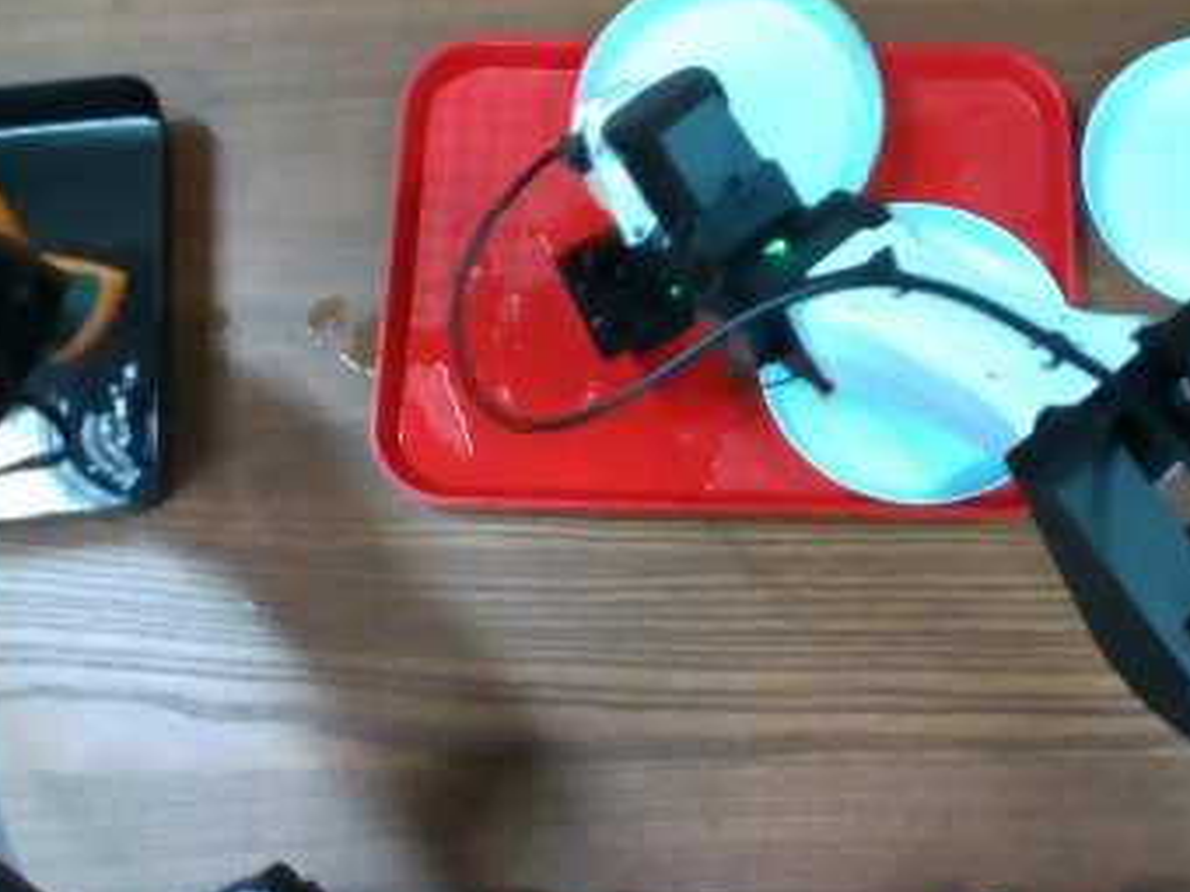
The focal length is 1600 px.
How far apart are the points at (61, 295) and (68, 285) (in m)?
0.006
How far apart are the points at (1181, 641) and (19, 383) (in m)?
0.533
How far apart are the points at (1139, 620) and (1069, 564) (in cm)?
3.2
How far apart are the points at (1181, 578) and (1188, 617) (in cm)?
1.2
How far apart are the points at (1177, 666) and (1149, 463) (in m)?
0.075
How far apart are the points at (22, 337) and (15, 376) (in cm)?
2.0
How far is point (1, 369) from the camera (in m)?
0.692
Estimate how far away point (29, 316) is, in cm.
71.8
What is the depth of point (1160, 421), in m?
0.547
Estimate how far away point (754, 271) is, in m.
0.696
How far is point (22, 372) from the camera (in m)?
0.728
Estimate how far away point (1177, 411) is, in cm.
55.0
